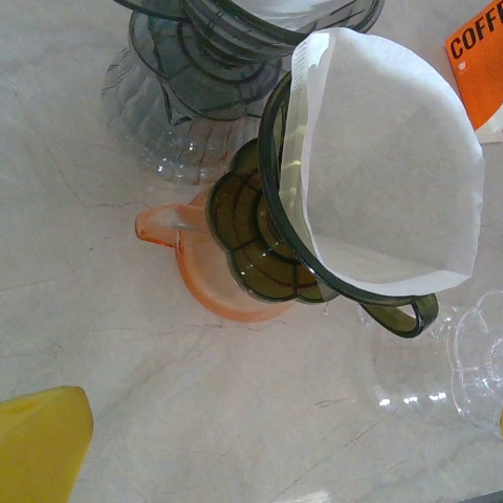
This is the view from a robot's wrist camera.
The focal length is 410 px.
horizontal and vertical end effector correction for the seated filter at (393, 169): 48mm to the right, 22mm up
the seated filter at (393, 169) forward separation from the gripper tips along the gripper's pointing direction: 126mm
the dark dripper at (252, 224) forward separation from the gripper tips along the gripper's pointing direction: 133mm
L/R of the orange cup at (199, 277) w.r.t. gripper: Left
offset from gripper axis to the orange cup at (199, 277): 64mm to the left, 66mm down
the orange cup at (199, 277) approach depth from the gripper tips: 179mm
